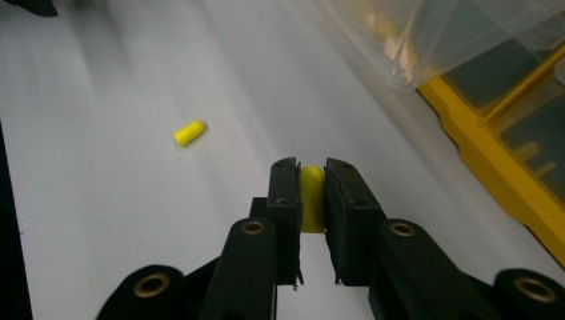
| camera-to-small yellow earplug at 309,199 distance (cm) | 9.0 |
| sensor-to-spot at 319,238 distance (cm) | 19.9 |
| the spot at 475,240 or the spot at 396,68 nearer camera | spot at 475,240 |
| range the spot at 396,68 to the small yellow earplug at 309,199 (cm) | 18.9 |
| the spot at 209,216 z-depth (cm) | 21.2 |
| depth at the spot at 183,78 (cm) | 26.2 |
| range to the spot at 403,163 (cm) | 21.1 |
